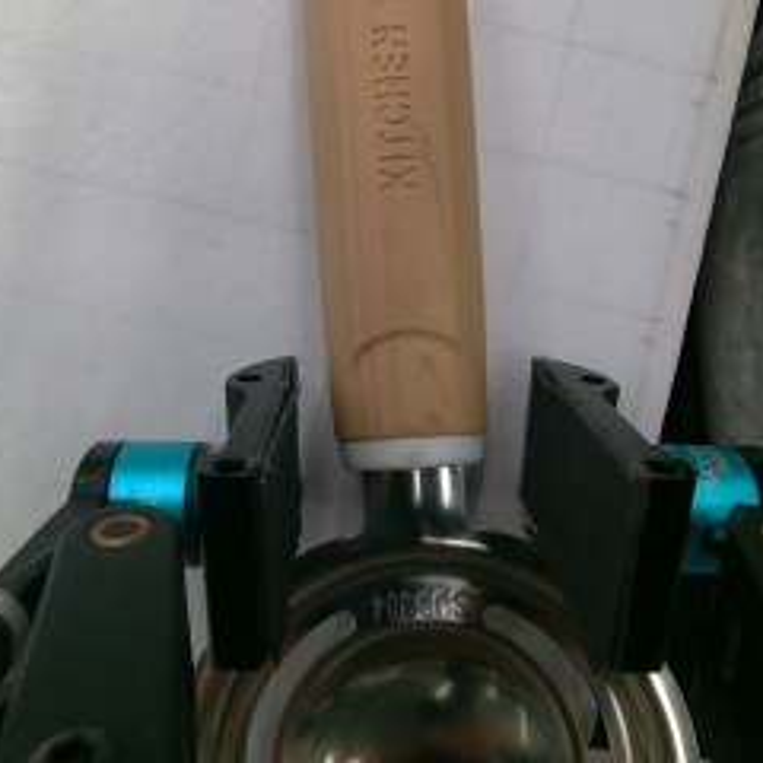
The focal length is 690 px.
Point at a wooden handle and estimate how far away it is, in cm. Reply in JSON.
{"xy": [389, 77], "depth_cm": 9.4}
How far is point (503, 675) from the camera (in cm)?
8.4
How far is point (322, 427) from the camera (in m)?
0.103
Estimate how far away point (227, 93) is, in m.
0.112
